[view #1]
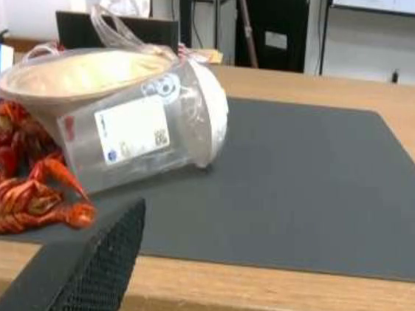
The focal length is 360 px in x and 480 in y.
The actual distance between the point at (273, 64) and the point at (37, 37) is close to two thousand one hundred thirty-three millimetres.
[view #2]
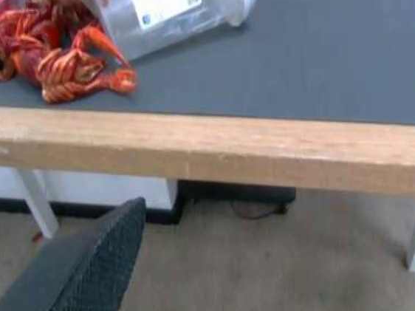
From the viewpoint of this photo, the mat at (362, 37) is three hundred fifty-two millimetres away.
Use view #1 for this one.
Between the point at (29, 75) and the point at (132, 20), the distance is four hundred three millimetres.
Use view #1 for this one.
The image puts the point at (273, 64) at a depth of two thousand seven hundred ninety-two millimetres.
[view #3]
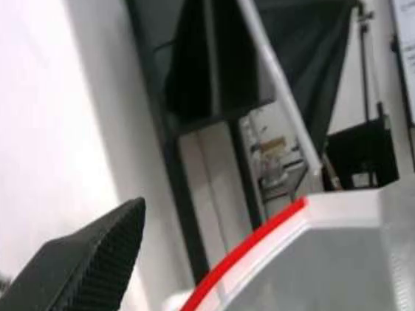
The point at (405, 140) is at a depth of two thousand three hundred sixty-four millimetres.
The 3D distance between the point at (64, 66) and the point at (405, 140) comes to two thousand two hundred seventy-two millimetres.
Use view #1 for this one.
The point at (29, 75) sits three hundred eighty-two millimetres from the camera.
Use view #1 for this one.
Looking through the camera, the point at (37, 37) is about eight hundred eighty-nine millimetres away.
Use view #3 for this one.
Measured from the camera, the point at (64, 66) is eight hundred eighty-three millimetres away.
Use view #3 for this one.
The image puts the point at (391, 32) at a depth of two thousand two hundred eighty-six millimetres.
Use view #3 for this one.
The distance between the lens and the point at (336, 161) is two thousand five hundred seventy-six millimetres.
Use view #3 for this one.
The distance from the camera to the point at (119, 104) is nine hundred fifty-eight millimetres.
